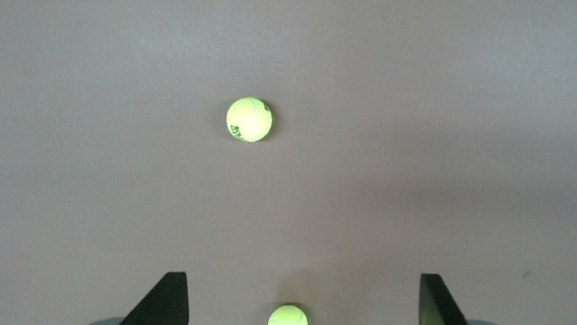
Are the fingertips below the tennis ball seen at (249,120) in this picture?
yes
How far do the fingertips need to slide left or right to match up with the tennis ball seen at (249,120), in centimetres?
10.6 to the left
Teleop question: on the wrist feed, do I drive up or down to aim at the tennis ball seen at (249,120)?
up
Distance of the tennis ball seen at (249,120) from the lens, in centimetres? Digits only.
57.9
